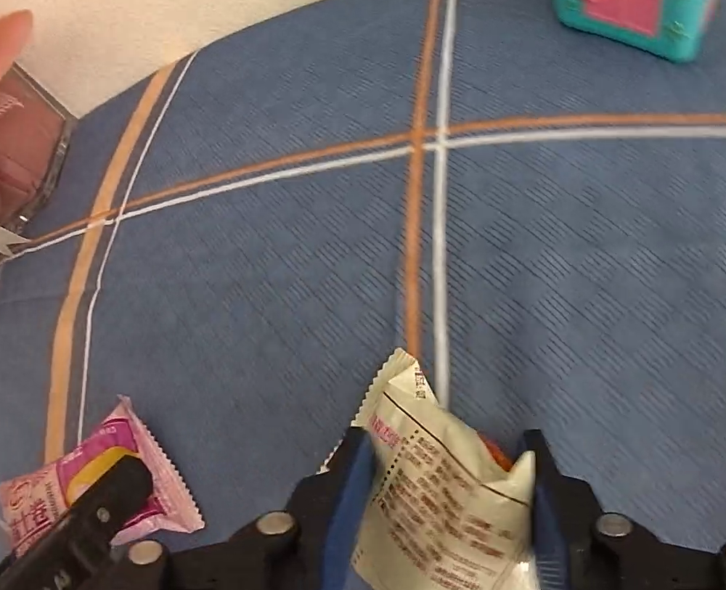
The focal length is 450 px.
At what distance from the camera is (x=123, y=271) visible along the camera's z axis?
23.0cm

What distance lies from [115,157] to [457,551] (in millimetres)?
333

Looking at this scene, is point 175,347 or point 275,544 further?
point 175,347

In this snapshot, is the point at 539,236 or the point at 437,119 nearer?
the point at 539,236

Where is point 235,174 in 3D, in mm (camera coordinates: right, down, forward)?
(-66, -61, 214)

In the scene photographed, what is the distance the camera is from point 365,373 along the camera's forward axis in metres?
0.151

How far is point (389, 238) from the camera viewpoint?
16.5 cm

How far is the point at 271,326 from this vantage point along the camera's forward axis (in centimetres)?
17.4

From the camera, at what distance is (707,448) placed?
0.322ft

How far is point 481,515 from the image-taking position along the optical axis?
0.090m

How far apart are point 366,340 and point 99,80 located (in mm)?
377

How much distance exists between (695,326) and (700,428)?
0.033 meters

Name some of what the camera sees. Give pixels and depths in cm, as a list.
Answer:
- pink pack [114, 436]: 16.3 cm
- white snack pack [451, 538]: 9.2 cm

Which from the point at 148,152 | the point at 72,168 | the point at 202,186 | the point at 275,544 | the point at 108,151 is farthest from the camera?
the point at 72,168

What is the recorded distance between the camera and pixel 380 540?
0.344ft

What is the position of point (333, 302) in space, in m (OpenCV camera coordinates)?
(-0.011, 0.003, 0.165)

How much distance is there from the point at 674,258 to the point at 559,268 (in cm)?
4.1

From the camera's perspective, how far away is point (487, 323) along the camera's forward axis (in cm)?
14.0
